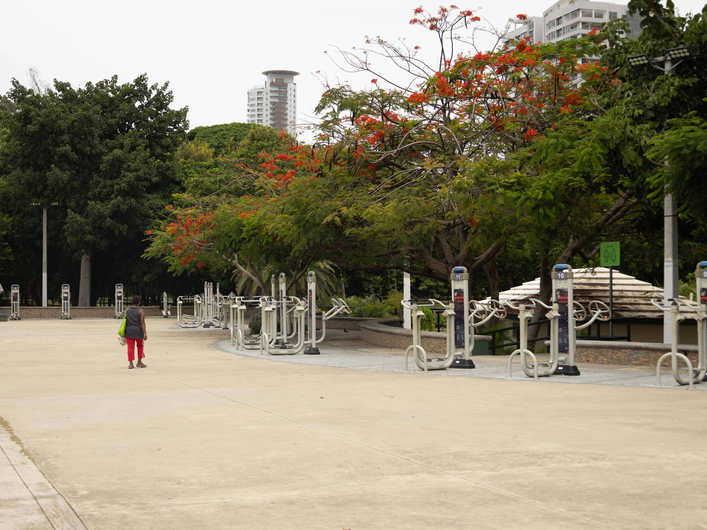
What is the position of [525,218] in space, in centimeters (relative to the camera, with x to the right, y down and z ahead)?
(361, -97, 1685)

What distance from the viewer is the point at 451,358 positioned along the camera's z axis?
560 inches

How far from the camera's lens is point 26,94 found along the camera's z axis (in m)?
47.7

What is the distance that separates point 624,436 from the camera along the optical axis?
295 inches

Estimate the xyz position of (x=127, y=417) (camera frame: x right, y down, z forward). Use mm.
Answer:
(-2523, 1707, 8936)

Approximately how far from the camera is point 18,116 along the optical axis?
45121 millimetres

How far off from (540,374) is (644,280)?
906 inches

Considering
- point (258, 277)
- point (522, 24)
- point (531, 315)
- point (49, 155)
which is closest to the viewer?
point (531, 315)

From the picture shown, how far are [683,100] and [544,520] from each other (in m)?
11.3

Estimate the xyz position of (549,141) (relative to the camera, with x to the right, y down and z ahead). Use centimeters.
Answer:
(367, -232, 1506)

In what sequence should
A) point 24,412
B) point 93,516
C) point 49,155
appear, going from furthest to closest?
1. point 49,155
2. point 24,412
3. point 93,516

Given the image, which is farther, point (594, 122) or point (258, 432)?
point (594, 122)

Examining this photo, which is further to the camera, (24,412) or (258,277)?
(258,277)

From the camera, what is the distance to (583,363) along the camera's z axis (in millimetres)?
15421

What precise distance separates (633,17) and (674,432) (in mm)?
12983

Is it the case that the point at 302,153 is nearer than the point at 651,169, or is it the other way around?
the point at 651,169

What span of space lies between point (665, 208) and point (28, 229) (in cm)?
4140

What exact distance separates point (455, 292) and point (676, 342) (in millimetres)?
4153

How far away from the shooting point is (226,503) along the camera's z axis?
17.3 ft

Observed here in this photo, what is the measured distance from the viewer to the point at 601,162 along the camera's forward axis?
1416 centimetres

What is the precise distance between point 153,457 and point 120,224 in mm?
39396

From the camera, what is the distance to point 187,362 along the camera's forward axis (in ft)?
53.5

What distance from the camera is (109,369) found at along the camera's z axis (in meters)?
14.8
